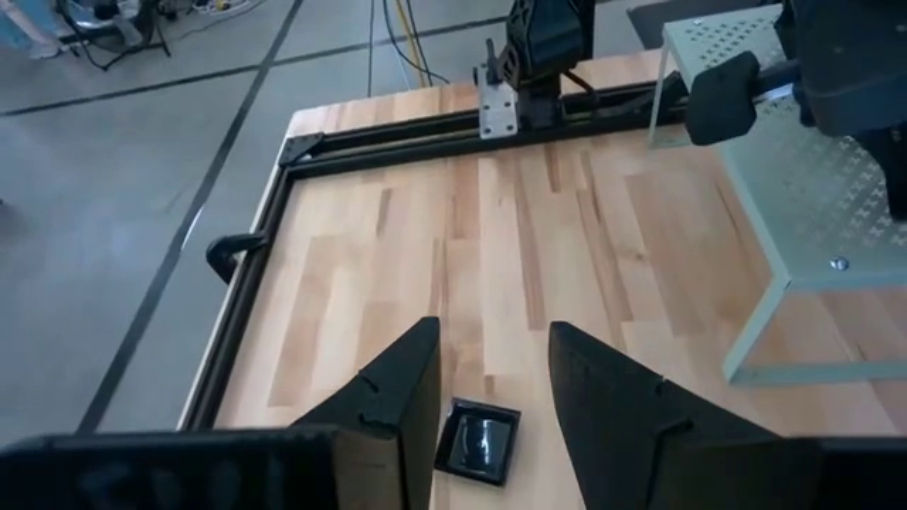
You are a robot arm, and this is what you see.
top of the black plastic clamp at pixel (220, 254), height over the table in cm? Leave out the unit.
3.8

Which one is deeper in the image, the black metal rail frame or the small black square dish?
black metal rail frame

